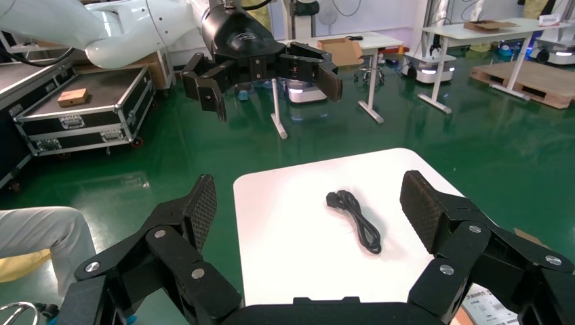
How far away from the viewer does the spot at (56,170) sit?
2341 millimetres.
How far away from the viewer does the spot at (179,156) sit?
2428 millimetres.
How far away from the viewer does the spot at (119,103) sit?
2263 millimetres.
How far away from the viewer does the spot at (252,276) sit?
593 millimetres.
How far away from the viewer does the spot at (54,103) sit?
2320 millimetres.
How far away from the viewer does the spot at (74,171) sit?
2318 millimetres.
